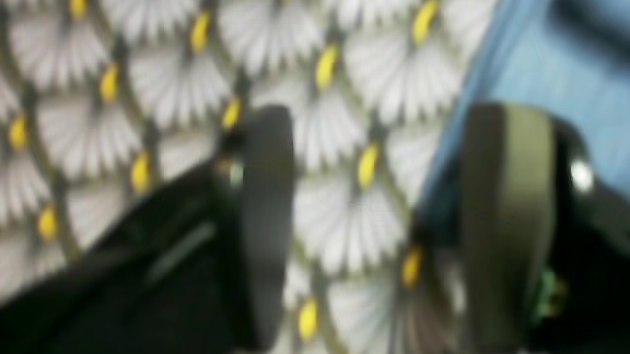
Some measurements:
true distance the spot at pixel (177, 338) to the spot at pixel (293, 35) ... 97 millimetres
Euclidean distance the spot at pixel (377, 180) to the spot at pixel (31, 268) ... 95 millimetres
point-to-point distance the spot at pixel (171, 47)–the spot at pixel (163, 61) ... 4 millimetres
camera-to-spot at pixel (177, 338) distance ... 87 millimetres
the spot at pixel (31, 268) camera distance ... 166 millimetres
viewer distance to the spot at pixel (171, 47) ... 169 millimetres
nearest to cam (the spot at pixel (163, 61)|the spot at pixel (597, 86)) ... The spot at pixel (597, 86)
